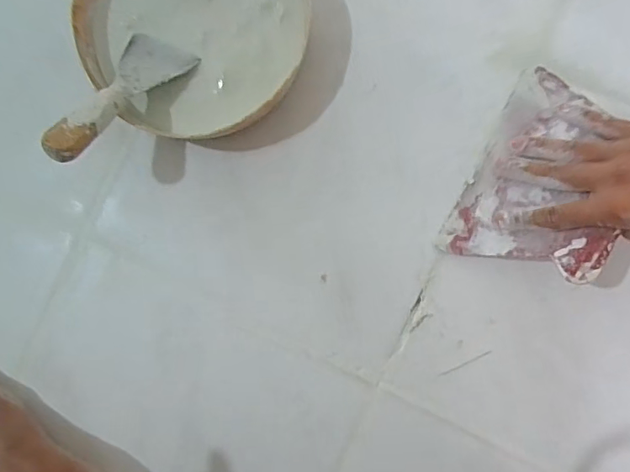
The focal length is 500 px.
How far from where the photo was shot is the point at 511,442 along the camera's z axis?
41.9 cm

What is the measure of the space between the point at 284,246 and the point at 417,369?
158 millimetres

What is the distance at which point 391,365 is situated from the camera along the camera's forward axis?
0.431 m

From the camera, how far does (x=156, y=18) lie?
0.442 m

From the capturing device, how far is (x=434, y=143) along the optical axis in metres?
0.429

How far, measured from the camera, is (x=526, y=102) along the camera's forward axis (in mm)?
418

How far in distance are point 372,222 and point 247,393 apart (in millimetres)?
187

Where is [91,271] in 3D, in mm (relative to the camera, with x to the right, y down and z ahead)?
(-212, 34, 467)

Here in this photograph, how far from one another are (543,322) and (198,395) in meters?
0.305

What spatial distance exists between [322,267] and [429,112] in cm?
16.4

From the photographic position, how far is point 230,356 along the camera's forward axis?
43.9cm

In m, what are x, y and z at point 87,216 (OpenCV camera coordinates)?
(-0.216, -0.019, 0.466)

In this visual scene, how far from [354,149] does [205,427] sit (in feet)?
0.920

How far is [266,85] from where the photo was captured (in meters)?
0.441

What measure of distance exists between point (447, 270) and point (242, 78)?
24.7 cm

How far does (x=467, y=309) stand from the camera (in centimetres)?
42.3

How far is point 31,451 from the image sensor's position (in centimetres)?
41.8

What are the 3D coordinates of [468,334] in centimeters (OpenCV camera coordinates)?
(13.1, 8.4, 42.4)
